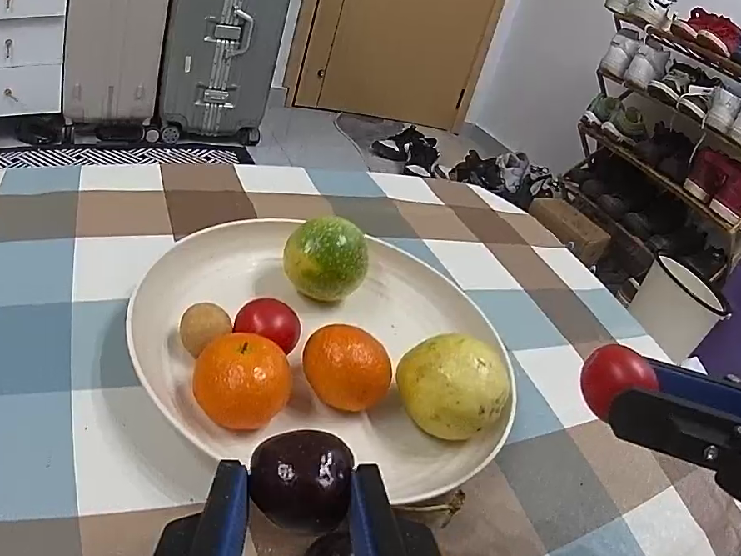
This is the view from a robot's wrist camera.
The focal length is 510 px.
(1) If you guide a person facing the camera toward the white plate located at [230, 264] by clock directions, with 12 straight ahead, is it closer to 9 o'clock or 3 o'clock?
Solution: 3 o'clock
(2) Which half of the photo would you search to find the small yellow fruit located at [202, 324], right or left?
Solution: left
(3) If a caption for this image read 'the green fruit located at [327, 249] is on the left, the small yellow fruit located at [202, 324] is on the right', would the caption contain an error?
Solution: yes
